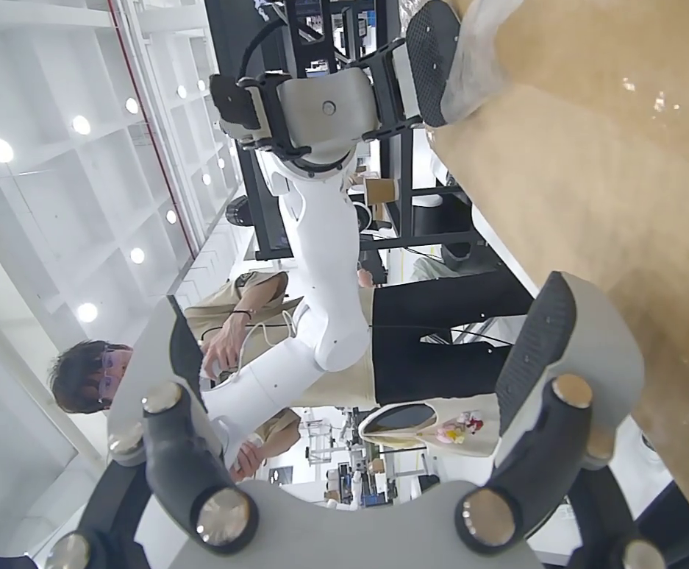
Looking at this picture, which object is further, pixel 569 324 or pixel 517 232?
pixel 517 232

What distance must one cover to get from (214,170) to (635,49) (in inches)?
256.29

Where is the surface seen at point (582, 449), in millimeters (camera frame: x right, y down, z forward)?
(45, 33, 66)

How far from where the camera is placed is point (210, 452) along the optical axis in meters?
0.075

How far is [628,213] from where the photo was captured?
104mm

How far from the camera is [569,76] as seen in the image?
11.7 centimetres

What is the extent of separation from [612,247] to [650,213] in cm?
1.9

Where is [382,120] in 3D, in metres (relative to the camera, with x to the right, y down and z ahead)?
(0.021, -0.099, 0.216)

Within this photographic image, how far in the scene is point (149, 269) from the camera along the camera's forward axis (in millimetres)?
5065

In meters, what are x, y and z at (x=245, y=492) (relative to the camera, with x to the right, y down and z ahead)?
(-0.017, 0.036, 0.064)

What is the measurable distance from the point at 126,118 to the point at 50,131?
1204 millimetres

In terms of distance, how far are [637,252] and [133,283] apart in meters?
5.487

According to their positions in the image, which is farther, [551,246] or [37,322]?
[37,322]

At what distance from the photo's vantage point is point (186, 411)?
79mm

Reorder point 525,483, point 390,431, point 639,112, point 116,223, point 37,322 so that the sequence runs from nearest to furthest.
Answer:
1. point 525,483
2. point 639,112
3. point 390,431
4. point 37,322
5. point 116,223

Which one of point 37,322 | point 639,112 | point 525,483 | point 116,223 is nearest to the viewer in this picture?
point 525,483

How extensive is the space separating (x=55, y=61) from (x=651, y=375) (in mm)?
5513

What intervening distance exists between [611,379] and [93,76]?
5.900 metres

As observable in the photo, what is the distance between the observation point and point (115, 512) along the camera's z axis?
0.073 metres

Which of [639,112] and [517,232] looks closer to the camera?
[639,112]

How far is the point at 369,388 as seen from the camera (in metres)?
0.984

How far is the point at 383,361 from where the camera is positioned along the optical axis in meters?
1.000

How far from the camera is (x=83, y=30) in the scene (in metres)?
4.160
